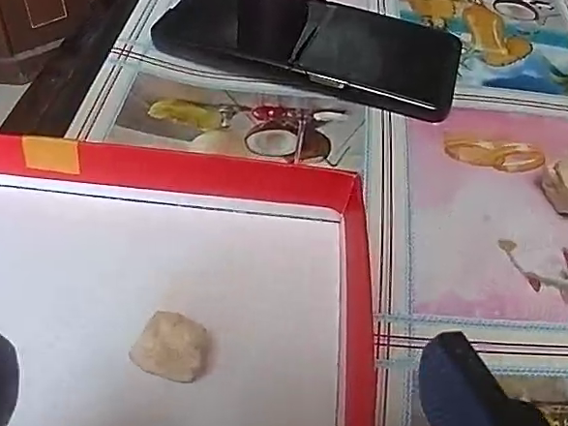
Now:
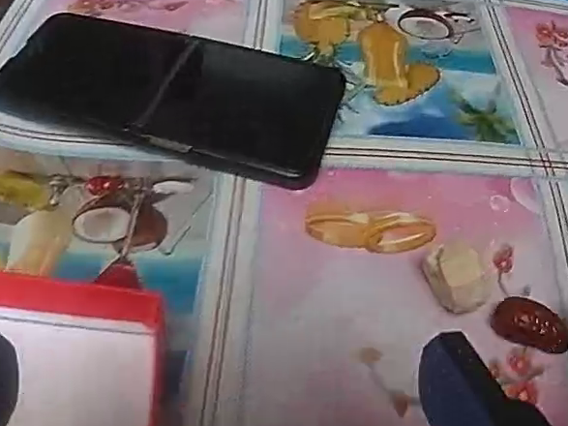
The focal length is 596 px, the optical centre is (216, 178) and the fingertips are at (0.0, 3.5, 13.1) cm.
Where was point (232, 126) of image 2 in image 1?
[377, 69]
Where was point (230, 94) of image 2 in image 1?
[372, 44]
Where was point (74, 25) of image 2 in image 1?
out of view
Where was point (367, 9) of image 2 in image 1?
out of view
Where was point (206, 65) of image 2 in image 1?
[349, 21]
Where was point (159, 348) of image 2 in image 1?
[355, 222]
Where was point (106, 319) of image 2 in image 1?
[300, 204]
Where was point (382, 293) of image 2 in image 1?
[511, 200]
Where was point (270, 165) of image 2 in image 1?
[413, 99]
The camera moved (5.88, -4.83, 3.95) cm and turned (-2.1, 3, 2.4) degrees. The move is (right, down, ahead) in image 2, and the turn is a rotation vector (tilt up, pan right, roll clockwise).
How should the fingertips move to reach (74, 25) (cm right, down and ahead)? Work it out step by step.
Same point in image 1: out of view, so can't triangulate
Estimated depth: about 31.4 cm
Right of the camera: about -7.8 cm
Down from the camera: about -8.4 cm
Offset = (right, down, depth) - fingertips = (-7.8, -8.4, 31.4) - (0.0, 3.5, 13.1) = (-7.8, -11.9, 18.3) cm
Between the fingers? no
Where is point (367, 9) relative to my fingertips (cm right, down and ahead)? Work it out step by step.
Same point in image 1: out of view, so can't triangulate
Estimated depth: about 34.1 cm
Right of the camera: about 9.1 cm
Down from the camera: about -10.2 cm
Offset = (right, down, depth) - fingertips = (9.1, -10.2, 34.1) - (0.0, 3.5, 13.1) = (9.1, -13.7, 21.0) cm
Between the fingers? no
